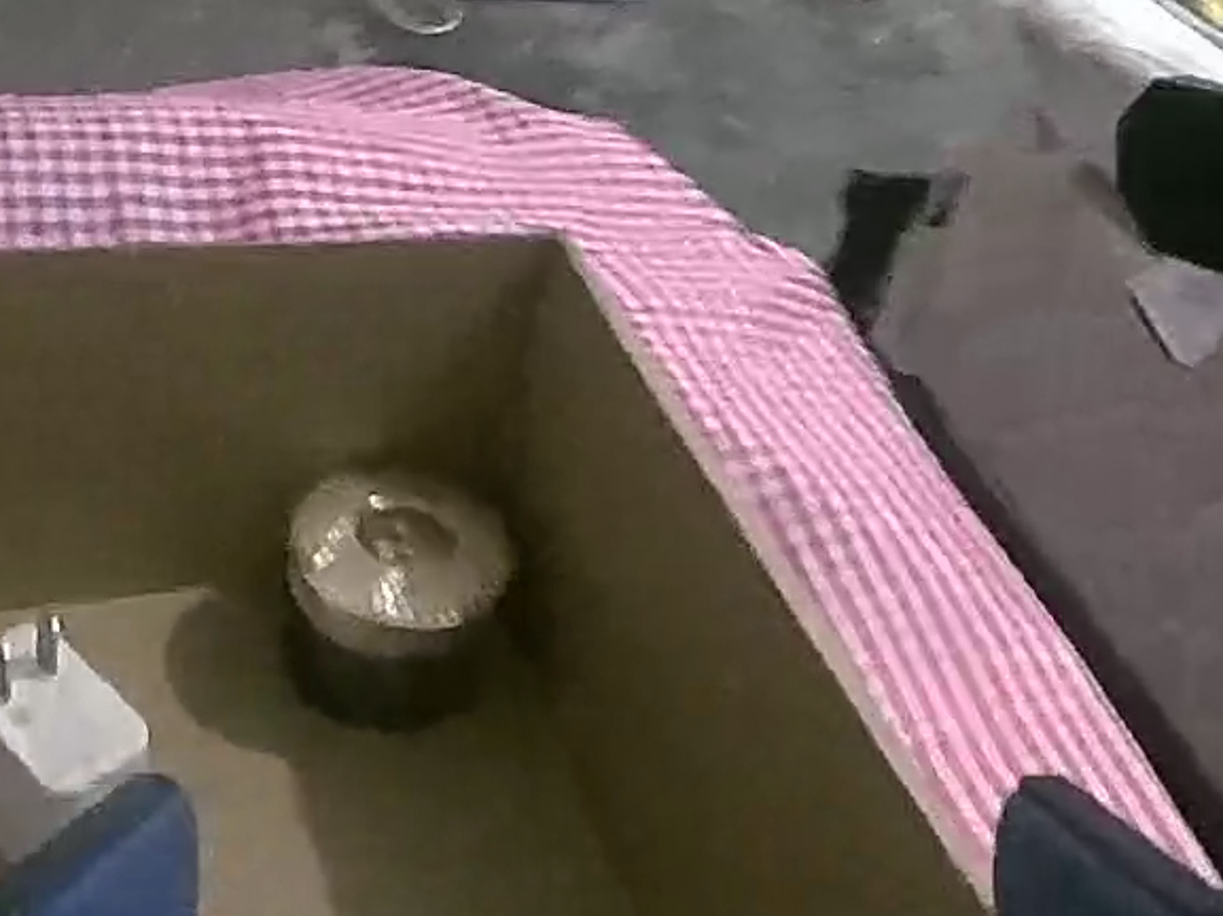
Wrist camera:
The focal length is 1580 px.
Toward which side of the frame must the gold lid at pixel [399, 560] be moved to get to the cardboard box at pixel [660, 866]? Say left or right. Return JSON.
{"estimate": "right"}
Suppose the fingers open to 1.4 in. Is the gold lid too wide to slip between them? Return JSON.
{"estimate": true}
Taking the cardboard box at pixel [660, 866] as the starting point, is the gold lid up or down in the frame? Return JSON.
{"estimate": "up"}
